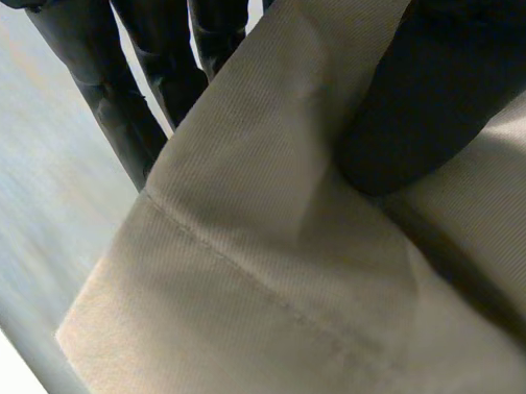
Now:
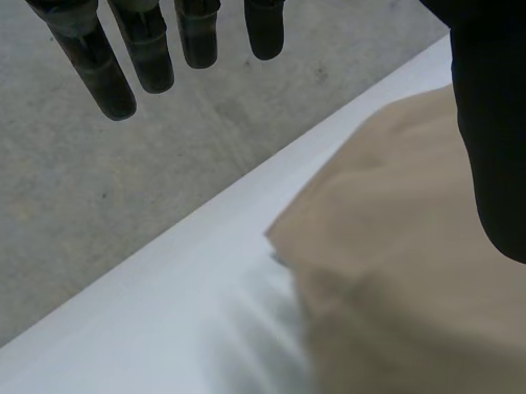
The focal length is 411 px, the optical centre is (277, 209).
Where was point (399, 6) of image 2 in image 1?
out of view
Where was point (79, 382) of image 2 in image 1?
out of view
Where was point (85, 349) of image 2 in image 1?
out of view
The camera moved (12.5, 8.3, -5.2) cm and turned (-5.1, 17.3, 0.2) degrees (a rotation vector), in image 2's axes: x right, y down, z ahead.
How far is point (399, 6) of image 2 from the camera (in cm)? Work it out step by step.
Match in image 1: out of view, so can't triangulate
Depth by eye ≈ 76.4 cm
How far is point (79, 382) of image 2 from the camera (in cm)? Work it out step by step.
Match in image 1: out of view, so can't triangulate
Depth by eye ≈ 35.7 cm
